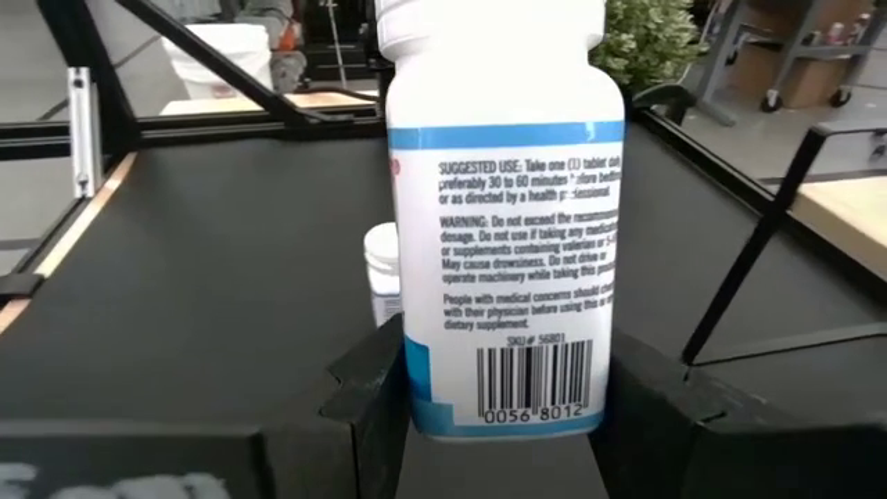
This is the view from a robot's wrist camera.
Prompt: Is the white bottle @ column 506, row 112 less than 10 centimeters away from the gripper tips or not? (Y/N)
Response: Y.

